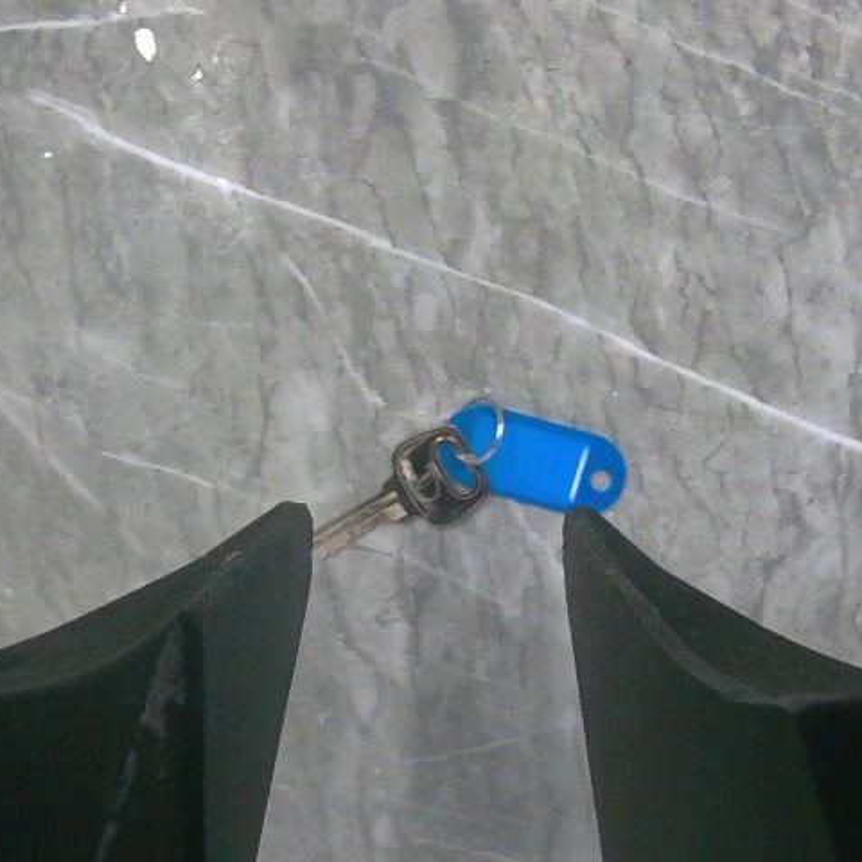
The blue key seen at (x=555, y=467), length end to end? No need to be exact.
About 4 cm

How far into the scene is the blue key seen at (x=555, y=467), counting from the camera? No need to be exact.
About 20 cm

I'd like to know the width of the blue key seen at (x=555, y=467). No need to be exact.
About 2 cm

